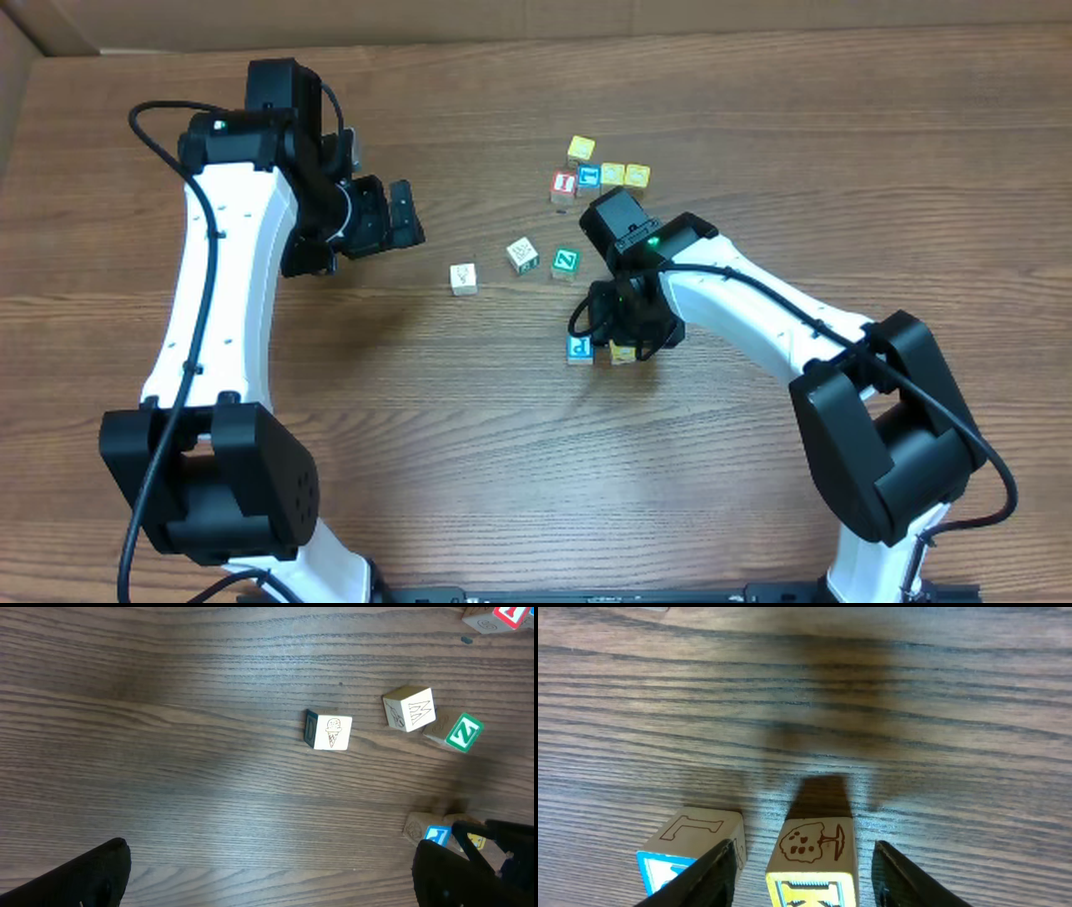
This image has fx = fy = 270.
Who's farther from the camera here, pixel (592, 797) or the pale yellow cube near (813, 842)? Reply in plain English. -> In terms of distance to the camera, between pixel (592, 797) and the pale yellow cube near (813, 842) the larger belongs to pixel (592, 797).
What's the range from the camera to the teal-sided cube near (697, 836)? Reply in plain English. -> Looking through the camera, the teal-sided cube near (697, 836) is about 10.4 cm away.
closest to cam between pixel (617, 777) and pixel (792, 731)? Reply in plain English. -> Of pixel (617, 777) and pixel (792, 731), the shallower in depth is pixel (792, 731).
